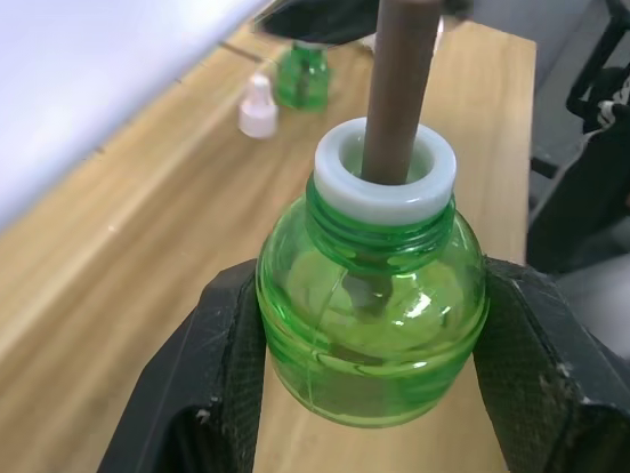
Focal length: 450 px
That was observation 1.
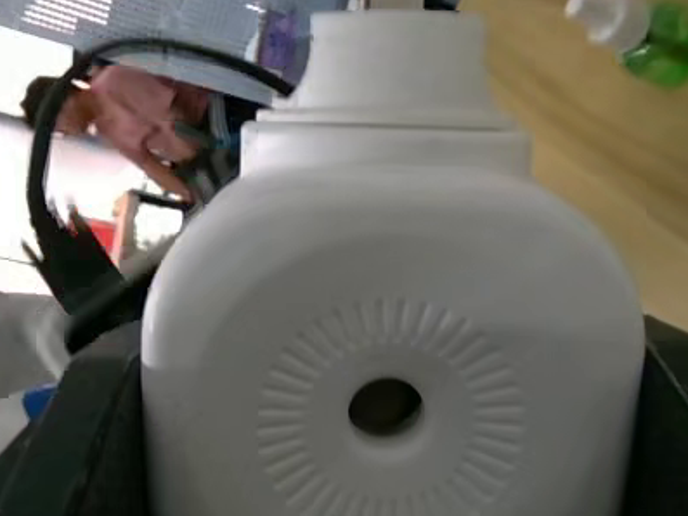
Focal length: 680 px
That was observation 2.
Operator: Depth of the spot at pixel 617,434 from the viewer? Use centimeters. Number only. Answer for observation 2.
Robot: 7.7
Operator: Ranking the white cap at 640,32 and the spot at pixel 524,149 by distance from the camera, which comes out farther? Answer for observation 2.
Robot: white cap at 640,32
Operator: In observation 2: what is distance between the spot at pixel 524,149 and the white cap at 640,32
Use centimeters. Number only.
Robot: 33.7
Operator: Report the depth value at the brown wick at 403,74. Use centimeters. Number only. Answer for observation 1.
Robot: 5.9
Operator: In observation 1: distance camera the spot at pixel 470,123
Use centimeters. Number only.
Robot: 38.3
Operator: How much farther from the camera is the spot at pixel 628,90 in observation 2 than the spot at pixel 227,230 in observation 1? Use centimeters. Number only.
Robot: 14.7
